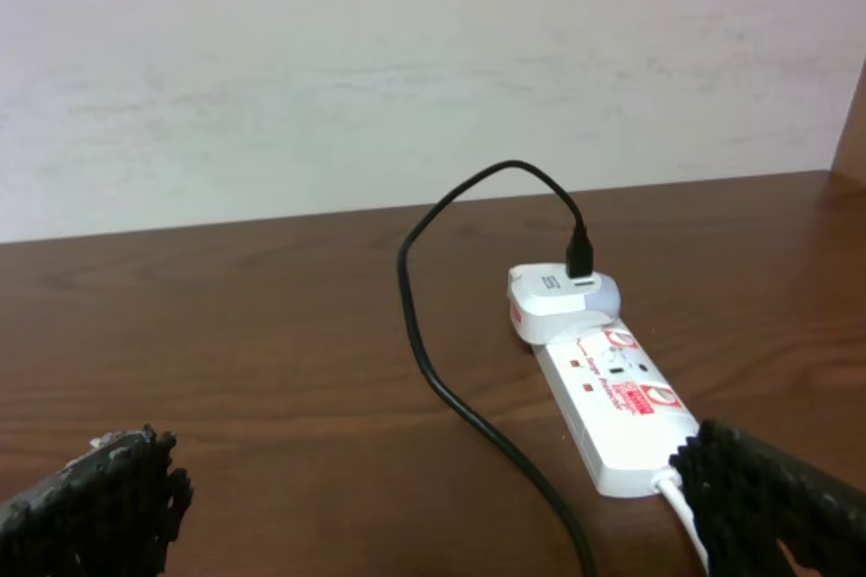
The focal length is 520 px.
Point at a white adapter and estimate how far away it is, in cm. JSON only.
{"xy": [560, 305], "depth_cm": 33.5}
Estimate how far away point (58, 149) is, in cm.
55.7
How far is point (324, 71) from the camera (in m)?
0.541
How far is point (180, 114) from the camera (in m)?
0.550
